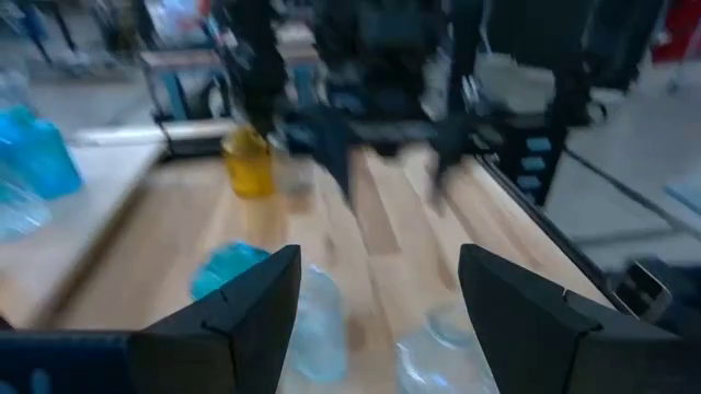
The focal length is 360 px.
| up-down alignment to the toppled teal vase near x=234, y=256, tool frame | down 0.082 metres |
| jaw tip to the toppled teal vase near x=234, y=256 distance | 0.201 metres |
